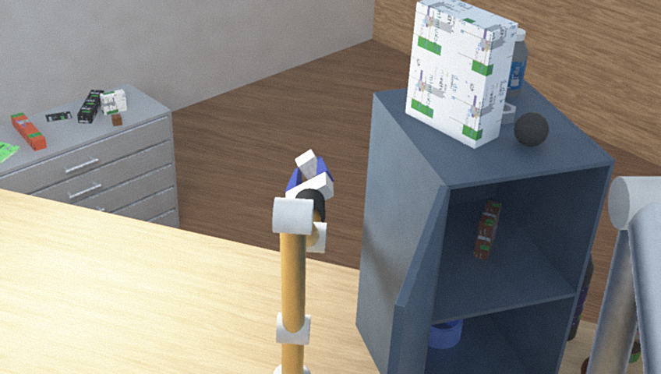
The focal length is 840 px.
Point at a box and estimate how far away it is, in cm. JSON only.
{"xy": [460, 69], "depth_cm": 133.2}
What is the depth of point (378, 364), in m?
1.72
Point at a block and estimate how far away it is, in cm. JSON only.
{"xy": [308, 164], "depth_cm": 182.3}
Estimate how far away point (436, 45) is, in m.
1.35
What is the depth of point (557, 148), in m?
1.38
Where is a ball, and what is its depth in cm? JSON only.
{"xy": [531, 128], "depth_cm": 134.7}
